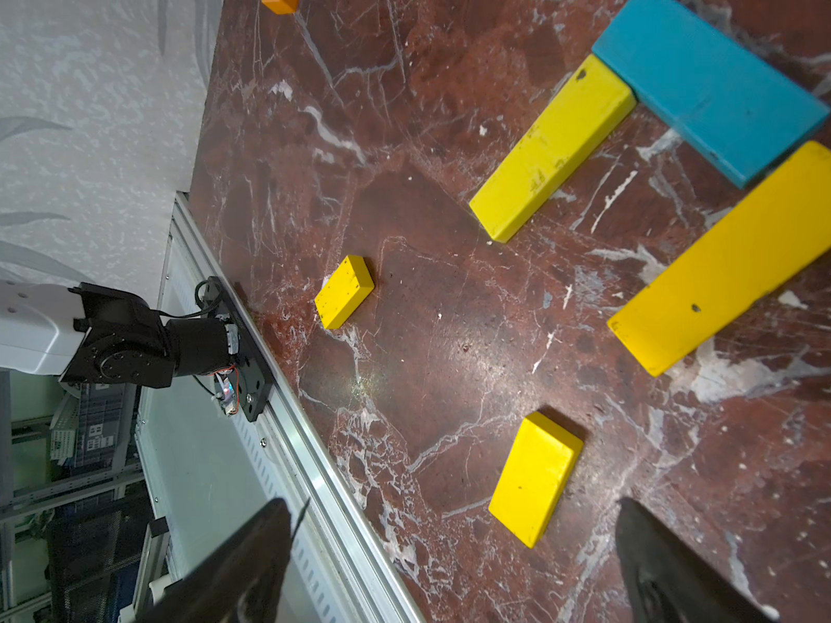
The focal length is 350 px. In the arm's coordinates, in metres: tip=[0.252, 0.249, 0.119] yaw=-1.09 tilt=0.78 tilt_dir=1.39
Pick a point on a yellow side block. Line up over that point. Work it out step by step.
Yellow side block: pixel (820, 198)
Spot straight below the gripper: (585, 415)
Offset right in the picture ~ 0.082 m
Offset up in the picture ~ 0.088 m
Picture right, in the arm's axes = (cos(yaw), sin(yaw)) = (cos(-1.09), sin(-1.09)) = (0.462, -0.887)
Picture up, in the arm's axes = (-sin(yaw), cos(yaw)) = (0.887, 0.462)
Move = offset right * picture right + offset up * picture up = 0.082 * (0.462, -0.887) + 0.088 * (0.887, 0.462) = (0.116, -0.032) m
New position = tip + move = (0.252, 0.249) + (0.116, -0.032) = (0.368, 0.217) m
Distance to move = sqrt(0.116**2 + (-0.032)**2) = 0.120 m
Lined up before moving (within 0.02 m)? 0.120 >= 0.02, so no
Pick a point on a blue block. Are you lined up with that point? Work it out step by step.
Blue block: pixel (733, 107)
Spot straight below the gripper: (585, 415)
Offset right in the picture ~ 0.059 m
Offset up in the picture ~ 0.124 m
Picture right, in the arm's axes = (cos(yaw), sin(yaw)) = (cos(-1.09), sin(-1.09)) = (0.462, -0.887)
Picture up, in the arm's axes = (-sin(yaw), cos(yaw)) = (0.887, 0.462)
Move = offset right * picture right + offset up * picture up = 0.059 * (0.462, -0.887) + 0.124 * (0.887, 0.462) = (0.137, 0.005) m
New position = tip + move = (0.252, 0.249) + (0.137, 0.005) = (0.389, 0.254) m
Distance to move = sqrt(0.137**2 + 0.005**2) = 0.137 m
Lined up (within 0.02 m)? 0.137 >= 0.02, so no
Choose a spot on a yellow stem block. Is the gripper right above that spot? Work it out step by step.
Yellow stem block: pixel (349, 286)
Spot straight below the gripper: (585, 415)
Offset right in the picture ~ -0.180 m
Offset up in the picture ~ 0.068 m
Picture right, in the arm's axes = (cos(yaw), sin(yaw)) = (cos(-1.09), sin(-1.09)) = (0.462, -0.887)
Picture up, in the arm's axes = (-sin(yaw), cos(yaw)) = (0.887, 0.462)
Move = offset right * picture right + offset up * picture up = -0.180 * (0.462, -0.887) + 0.068 * (0.887, 0.462) = (-0.023, 0.191) m
New position = tip + move = (0.252, 0.249) + (-0.023, 0.191) = (0.229, 0.440) m
Distance to move = sqrt((-0.023)**2 + 0.191**2) = 0.192 m
Lined up (within 0.02 m)? 0.192 >= 0.02, so no
